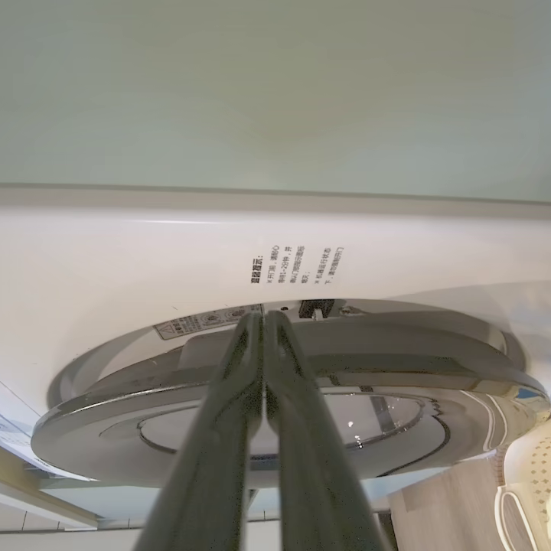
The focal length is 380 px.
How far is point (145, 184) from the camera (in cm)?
14.1
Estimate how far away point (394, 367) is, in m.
0.186
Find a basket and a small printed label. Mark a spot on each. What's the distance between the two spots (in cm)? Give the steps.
Basket: pixel (546, 460), depth ≈ 45.5 cm
Small printed label: pixel (290, 265), depth ≈ 18.3 cm
Gap across the image ≈ 41.3 cm
Depth gap = 45.5 - 18.3 = 27.2 cm
Total distance = √(gap across the image² + depth gap²) = √(41.3² + 27.2²) = 49.5 cm
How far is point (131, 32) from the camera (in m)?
0.101
